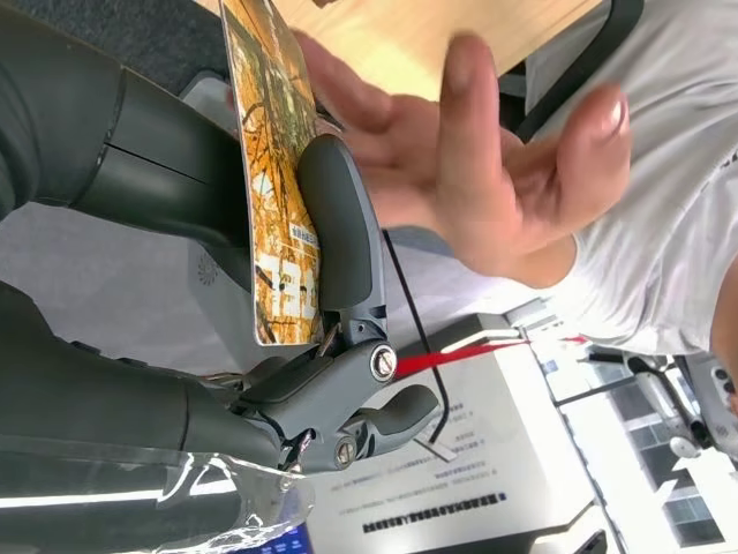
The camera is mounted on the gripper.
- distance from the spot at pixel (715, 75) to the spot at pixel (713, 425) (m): 1.68
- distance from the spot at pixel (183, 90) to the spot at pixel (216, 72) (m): 0.12
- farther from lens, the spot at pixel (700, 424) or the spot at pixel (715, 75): spot at pixel (700, 424)
